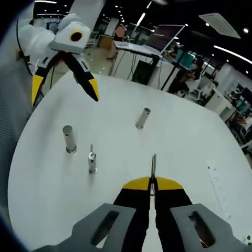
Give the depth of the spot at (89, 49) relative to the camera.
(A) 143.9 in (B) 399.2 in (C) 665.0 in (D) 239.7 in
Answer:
A
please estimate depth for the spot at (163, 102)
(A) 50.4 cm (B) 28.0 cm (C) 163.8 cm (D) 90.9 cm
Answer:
A
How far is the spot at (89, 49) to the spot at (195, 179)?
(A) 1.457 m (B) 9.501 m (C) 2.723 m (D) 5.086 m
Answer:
D
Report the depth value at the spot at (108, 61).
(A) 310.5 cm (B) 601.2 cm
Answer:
A
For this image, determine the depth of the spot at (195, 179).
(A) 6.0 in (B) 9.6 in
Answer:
B
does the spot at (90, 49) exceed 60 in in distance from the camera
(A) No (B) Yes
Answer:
B
